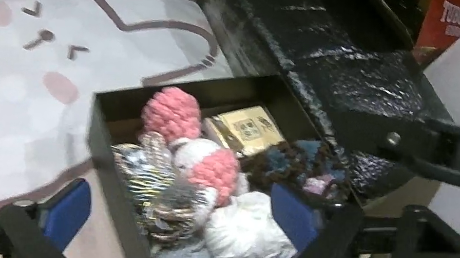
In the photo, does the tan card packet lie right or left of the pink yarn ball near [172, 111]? Right.
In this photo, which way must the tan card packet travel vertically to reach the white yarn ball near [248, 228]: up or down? Down.
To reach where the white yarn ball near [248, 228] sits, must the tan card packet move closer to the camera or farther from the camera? Closer.
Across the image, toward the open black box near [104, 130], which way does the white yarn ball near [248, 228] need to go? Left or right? Left.
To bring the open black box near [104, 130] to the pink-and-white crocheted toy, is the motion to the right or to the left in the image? Right.
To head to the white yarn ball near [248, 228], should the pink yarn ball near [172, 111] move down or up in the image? Down.
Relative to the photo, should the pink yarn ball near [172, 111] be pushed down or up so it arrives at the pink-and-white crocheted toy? Down.
